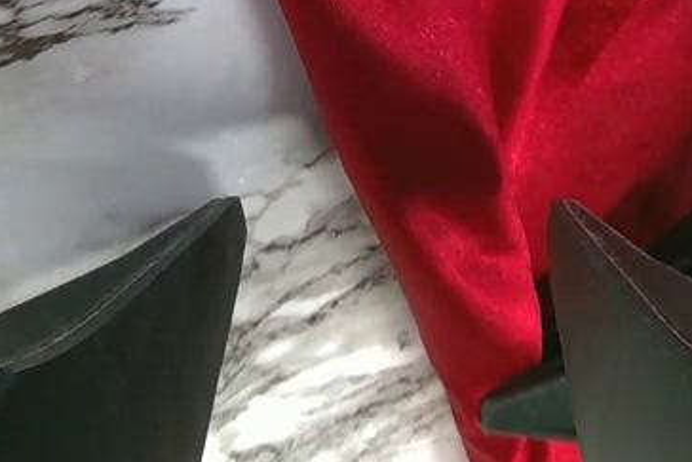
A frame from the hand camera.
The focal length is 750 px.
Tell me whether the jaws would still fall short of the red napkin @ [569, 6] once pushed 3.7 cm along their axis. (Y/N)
Y
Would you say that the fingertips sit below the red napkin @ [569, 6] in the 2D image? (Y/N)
Y.
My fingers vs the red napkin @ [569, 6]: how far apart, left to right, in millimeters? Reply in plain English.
The off-center distance of the red napkin @ [569, 6] from the gripper centerline is 41 mm to the right.
